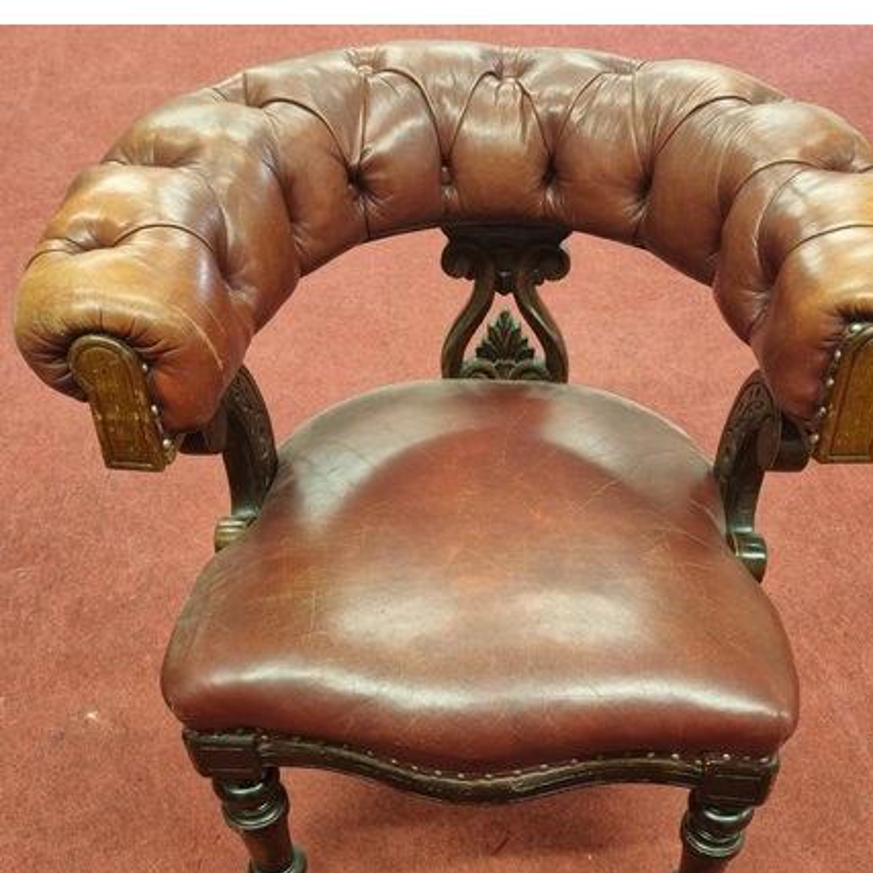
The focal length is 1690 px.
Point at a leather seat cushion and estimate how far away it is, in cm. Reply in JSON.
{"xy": [489, 589], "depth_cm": 128.7}
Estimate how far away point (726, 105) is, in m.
1.350
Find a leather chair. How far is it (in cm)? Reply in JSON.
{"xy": [426, 469], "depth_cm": 139.7}
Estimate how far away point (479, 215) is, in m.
1.415
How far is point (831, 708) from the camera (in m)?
1.705
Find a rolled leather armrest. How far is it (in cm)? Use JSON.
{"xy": [489, 158], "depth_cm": 138.6}
